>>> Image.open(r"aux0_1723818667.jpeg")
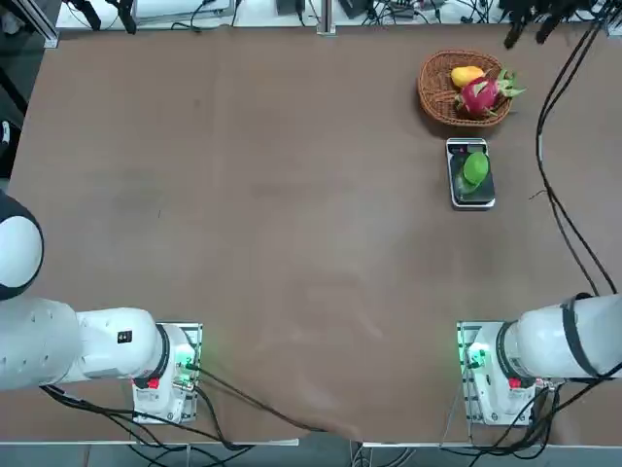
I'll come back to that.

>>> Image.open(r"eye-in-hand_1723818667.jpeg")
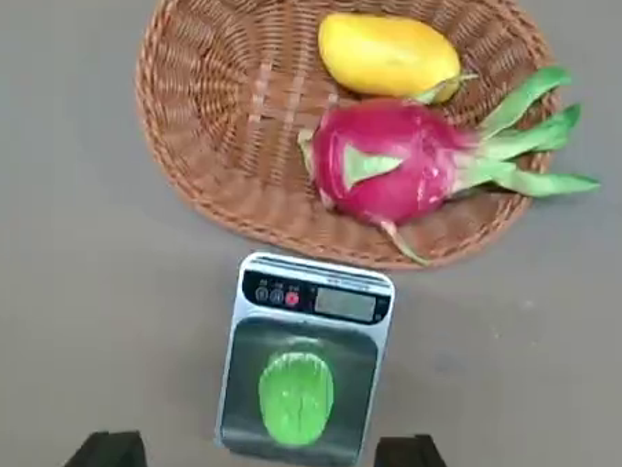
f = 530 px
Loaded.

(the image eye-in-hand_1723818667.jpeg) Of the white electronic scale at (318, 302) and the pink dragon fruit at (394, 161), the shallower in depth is the pink dragon fruit.
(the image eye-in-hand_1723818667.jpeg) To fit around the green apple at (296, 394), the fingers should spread 6.4 cm.
